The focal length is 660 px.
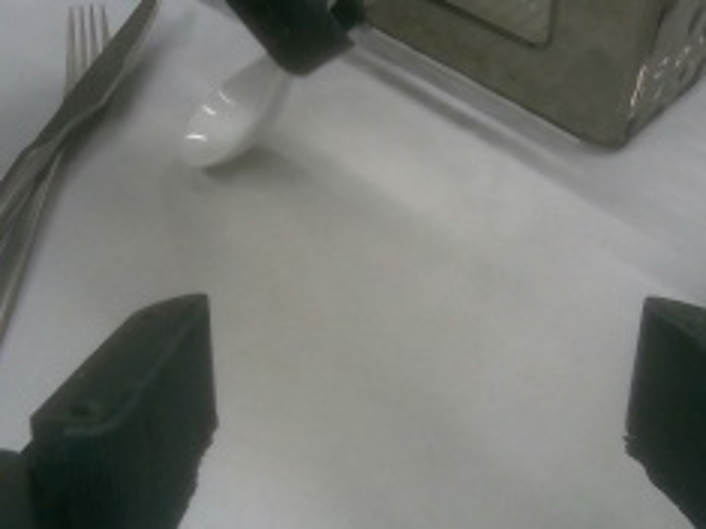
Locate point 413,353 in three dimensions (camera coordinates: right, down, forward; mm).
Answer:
(19, 28, 207)

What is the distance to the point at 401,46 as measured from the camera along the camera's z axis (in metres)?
0.308

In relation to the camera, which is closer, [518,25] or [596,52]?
[596,52]

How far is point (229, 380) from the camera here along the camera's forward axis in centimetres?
20.8

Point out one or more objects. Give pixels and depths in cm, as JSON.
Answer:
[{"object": "spoon", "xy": [229, 112], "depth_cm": 26.9}]

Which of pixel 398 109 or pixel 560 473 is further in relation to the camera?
pixel 398 109

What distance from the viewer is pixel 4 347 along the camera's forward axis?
0.226 metres

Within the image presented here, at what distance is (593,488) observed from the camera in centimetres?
17.4

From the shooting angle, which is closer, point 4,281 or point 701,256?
point 701,256

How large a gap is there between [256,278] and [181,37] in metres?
0.163

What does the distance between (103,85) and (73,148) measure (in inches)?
1.20

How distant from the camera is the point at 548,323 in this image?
20.8 cm

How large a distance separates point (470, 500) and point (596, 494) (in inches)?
1.34

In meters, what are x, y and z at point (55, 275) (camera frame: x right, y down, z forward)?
(-0.110, 0.004, 0.244)

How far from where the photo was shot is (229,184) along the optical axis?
263mm

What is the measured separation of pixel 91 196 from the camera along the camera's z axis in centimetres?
26.8

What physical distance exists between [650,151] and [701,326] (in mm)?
183

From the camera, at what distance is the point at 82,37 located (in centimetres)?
34.1
